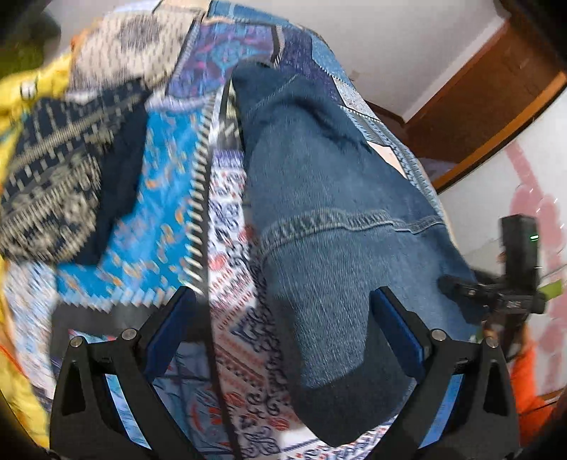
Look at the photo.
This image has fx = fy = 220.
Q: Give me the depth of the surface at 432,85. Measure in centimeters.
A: Roughly 141.2 cm.
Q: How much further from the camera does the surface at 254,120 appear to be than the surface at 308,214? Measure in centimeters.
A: Looks like 3.9 cm.
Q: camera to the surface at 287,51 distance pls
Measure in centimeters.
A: The depth is 34.2 cm.
